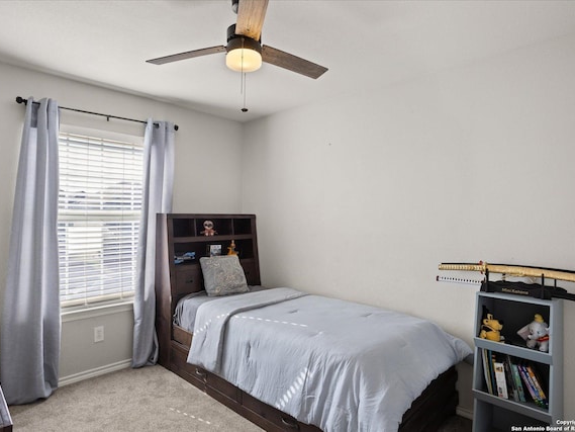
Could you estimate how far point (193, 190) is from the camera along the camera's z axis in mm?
3749

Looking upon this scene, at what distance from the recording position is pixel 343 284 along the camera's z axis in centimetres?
322

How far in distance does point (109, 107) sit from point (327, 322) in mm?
2580

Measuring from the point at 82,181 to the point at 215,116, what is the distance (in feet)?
5.07

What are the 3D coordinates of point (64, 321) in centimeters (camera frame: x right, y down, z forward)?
(-182, 86, 288)

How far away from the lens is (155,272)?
10.8 feet

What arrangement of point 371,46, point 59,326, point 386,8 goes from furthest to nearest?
point 59,326 → point 371,46 → point 386,8

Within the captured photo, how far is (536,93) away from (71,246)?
358 cm

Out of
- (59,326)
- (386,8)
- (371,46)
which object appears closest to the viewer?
(386,8)

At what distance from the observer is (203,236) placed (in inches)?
135

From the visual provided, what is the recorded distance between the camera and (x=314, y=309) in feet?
9.00

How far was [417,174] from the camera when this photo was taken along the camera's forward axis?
278 centimetres

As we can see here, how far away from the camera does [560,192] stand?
2197mm

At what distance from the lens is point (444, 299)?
2.61 metres

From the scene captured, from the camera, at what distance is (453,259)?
8.52 feet

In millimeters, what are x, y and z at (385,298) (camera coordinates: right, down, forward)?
(788, 668, 2926)

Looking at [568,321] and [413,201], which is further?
[413,201]

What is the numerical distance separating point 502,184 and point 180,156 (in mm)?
2811

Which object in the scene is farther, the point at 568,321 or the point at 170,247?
the point at 170,247

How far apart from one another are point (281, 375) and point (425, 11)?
2165 mm

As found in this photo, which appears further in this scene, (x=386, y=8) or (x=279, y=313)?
(x=279, y=313)

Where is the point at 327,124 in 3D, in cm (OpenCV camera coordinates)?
(37, -85, 336)

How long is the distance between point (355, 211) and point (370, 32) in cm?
147
